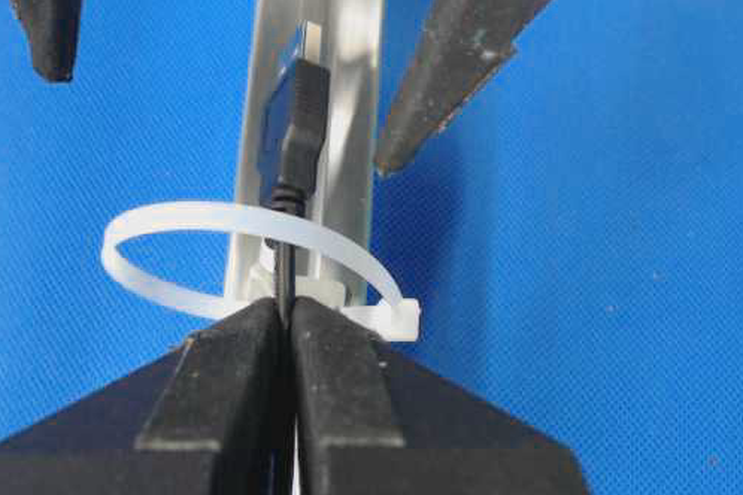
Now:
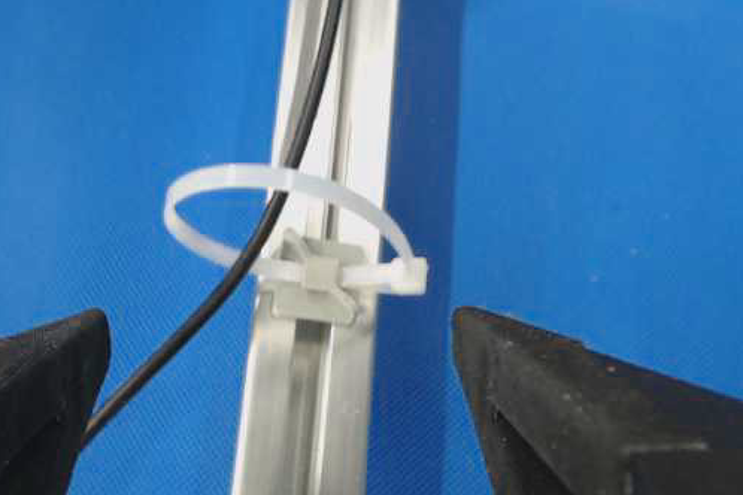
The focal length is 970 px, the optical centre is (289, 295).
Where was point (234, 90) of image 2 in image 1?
[198, 95]
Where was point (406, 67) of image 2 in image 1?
[392, 68]
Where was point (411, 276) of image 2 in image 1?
[400, 320]
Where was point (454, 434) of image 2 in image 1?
hidden
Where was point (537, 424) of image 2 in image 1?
on the gripper
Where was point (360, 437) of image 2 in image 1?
out of view
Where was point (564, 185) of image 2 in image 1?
[573, 201]
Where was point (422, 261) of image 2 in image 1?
[413, 303]
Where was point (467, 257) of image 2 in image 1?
[464, 285]
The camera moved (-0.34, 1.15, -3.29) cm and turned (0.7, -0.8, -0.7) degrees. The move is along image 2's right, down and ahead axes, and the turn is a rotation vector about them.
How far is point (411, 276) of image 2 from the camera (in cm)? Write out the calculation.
In image 1: (400, 320)
Lens distortion: small
Corrected for the turn = (400, 320) rotated by (-0.7, 0.8, 0.7) degrees = (413, 333)
Disparity in y = 333 - 276 = 57 px
Pixels from centre = 333 - 295 = 38 px
Depth = (focal length · move down - pixels from centre · move ahead) / disparity = (970 · 1.15 - 38 · (-3.29)) / 57 = (1115.5 - (-125.02)) / 57 = 1240.52 / 57 = 21.8 cm
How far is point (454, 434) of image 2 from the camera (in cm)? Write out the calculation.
In image 1: hidden, so can't triangulate
Depth ≈ 24.4 cm
